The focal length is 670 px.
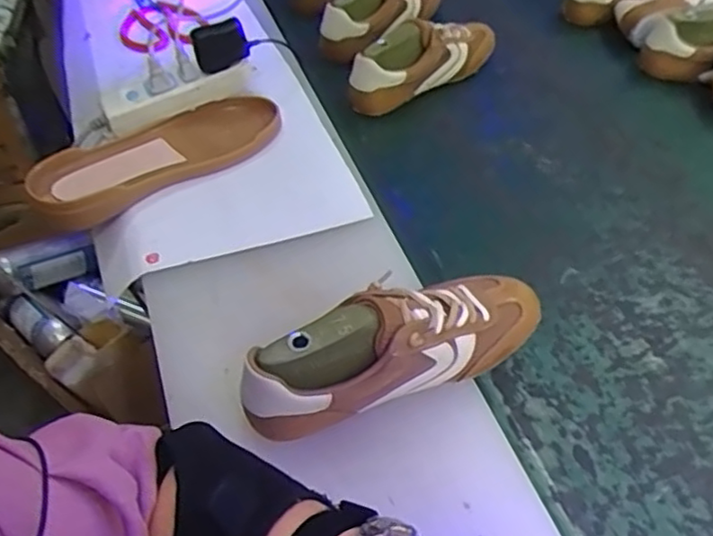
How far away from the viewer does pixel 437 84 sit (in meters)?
0.916

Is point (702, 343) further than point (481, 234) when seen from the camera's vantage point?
No

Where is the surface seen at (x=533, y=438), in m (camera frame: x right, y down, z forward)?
(0.150, 0.144, 0.569)

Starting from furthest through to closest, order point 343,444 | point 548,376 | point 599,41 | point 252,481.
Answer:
point 599,41 > point 548,376 > point 343,444 > point 252,481

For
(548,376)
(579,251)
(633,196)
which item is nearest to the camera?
(548,376)

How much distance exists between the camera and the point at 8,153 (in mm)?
1214

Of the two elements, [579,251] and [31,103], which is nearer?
[579,251]

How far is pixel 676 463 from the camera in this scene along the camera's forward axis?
56.6 cm

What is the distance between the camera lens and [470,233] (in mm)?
744

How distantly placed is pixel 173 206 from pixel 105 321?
56.2 cm

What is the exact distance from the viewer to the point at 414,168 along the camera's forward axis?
0.814 metres

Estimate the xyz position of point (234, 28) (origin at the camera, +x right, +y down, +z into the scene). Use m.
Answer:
(-0.130, -0.255, 0.717)

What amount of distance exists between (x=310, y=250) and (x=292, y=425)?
20.6cm

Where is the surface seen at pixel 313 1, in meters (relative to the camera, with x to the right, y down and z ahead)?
(-0.067, -0.416, 1.051)

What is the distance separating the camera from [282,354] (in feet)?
1.533

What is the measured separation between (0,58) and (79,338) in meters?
0.476

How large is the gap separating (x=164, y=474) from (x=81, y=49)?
2.412 feet

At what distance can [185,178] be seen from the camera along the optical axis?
27.59 inches

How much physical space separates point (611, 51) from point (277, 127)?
579 mm

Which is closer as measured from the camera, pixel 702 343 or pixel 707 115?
pixel 702 343

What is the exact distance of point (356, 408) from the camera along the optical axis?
1.656ft

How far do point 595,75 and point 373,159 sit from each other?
1.291 ft

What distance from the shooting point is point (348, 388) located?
487 millimetres
